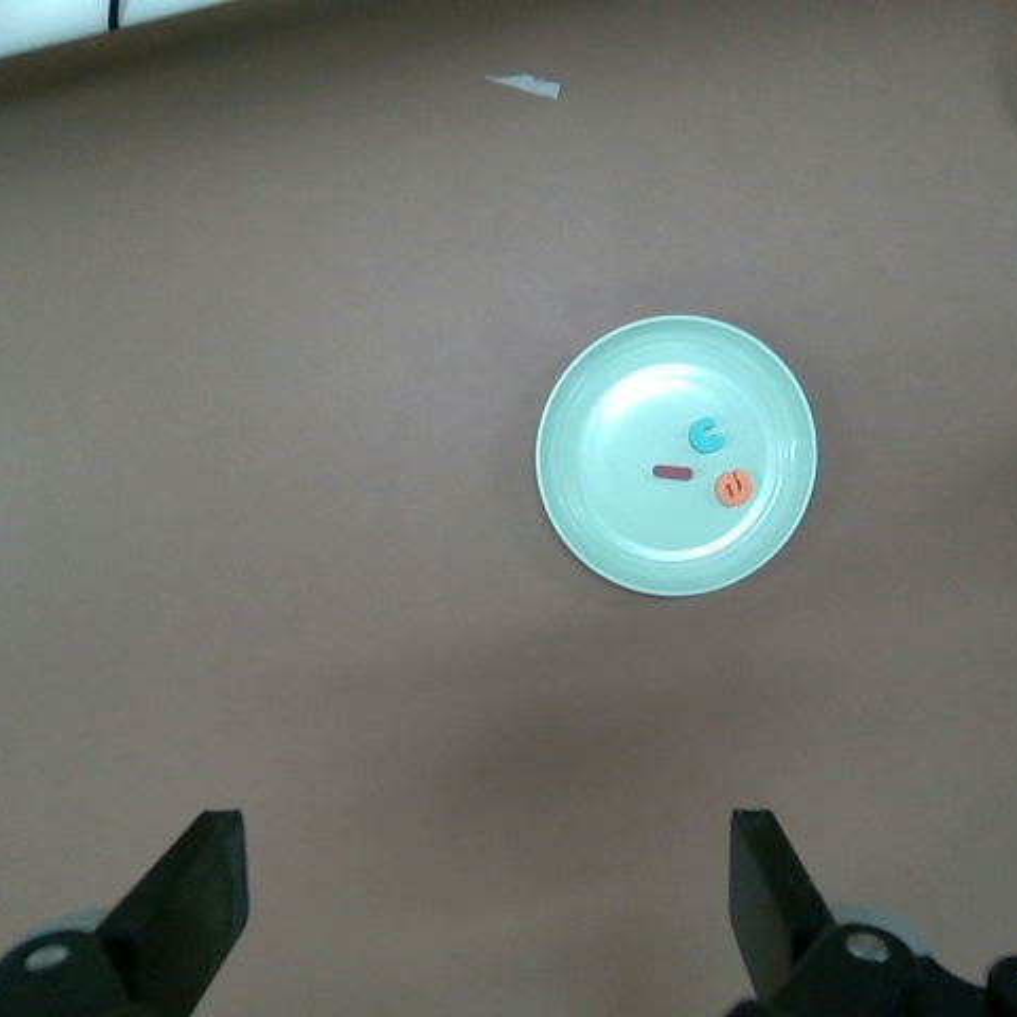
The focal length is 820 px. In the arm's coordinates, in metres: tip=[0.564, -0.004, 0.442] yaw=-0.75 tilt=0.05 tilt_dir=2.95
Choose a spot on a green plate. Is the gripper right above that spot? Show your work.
Green plate: at (651, 528)
Where the gripper would land: (552, 534)
Gap right in the picture ≈ 0.071 m
Gap up in the picture ≈ 0.005 m
Picture right, in the arm's axes = (cos(yaw), sin(yaw)) = (cos(-0.75), sin(-0.75)) = (0.732, -0.682)
Picture up, in the arm's axes = (-sin(yaw), cos(yaw)) = (0.682, 0.732)
Move = gap right × picture right + gap up × picture up = 0.071 × (0.732, -0.682) + 0.005 × (0.682, 0.732) = (0.055, -0.045) m
Target = tip + move = (0.564, -0.004) + (0.055, -0.045) = (0.619, -0.049) m
Distance to move = √(0.055² + (-0.045)²) = 0.071 m
Lined up (within 0.02 m)? 0.071 ≥ 0.02, so no
